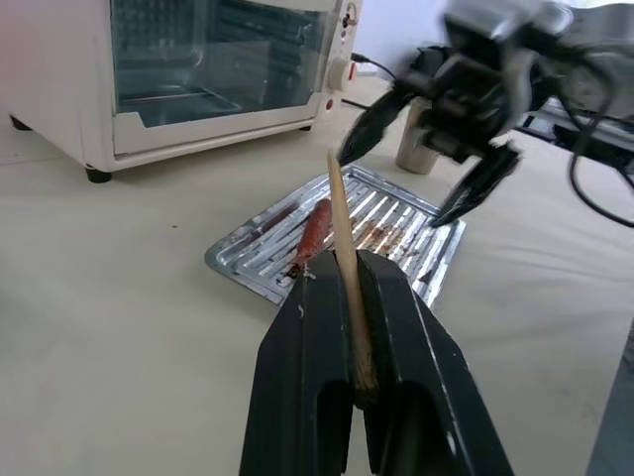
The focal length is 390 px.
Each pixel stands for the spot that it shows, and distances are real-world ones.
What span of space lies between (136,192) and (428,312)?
0.292 meters

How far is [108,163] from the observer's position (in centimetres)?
27.9

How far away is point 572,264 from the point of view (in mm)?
367

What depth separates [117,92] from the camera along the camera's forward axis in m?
0.266

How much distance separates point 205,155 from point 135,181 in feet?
0.289

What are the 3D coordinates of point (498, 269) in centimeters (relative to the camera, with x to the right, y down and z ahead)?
(15.5, 2.3, 32.5)

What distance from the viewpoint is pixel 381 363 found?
0.064 metres

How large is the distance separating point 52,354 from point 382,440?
17.6 centimetres

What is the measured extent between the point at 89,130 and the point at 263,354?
10.54 inches

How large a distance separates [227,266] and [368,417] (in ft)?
0.624

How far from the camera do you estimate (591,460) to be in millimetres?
195

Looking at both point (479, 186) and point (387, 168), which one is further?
point (387, 168)

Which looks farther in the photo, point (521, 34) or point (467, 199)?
point (467, 199)

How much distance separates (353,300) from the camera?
0.078m

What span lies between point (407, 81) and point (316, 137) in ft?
0.851

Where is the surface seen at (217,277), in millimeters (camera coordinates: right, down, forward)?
(-60, 22, 240)

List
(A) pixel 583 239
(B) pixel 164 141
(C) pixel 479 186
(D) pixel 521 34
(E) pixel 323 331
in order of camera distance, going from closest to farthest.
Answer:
1. (E) pixel 323 331
2. (D) pixel 521 34
3. (C) pixel 479 186
4. (B) pixel 164 141
5. (A) pixel 583 239

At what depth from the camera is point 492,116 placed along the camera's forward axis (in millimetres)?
241

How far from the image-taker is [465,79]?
0.240m

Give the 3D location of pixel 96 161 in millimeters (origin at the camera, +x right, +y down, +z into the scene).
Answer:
(-157, -58, 278)

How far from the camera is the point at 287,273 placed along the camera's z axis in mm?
255

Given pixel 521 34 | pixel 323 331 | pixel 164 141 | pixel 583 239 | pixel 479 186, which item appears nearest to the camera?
pixel 323 331

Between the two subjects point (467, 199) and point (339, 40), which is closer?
point (467, 199)
